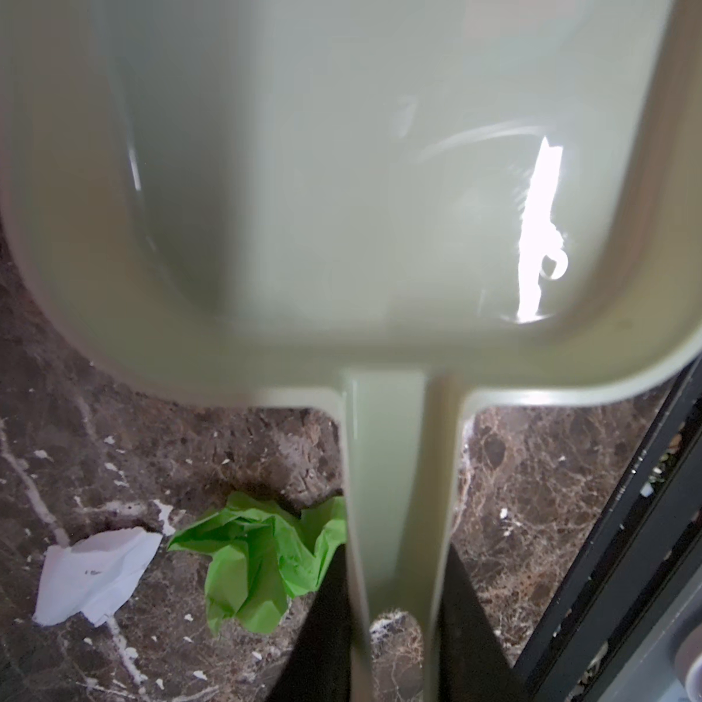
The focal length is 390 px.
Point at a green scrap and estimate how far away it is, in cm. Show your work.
Pixel: (264, 559)
Opposite edges: (229, 496), (299, 596)
Size in the image = √((299 - 229)² + (596 - 496)²) = 122 px
Actual size ≈ 4.4 cm
Distance = focal length · actual size / size in the image = 390 · 4.4 / 122 = 14.1 cm
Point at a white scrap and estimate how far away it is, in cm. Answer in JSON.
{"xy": [94, 574], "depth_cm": 15.7}
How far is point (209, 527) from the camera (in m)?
0.145
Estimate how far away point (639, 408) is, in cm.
14.8
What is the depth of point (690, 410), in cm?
15.0
